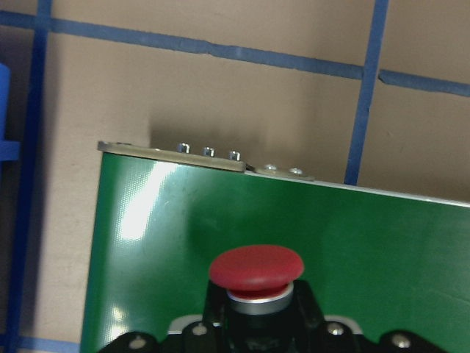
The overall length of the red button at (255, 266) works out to 40 mm.
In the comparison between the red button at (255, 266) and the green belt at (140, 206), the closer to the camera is the red button.
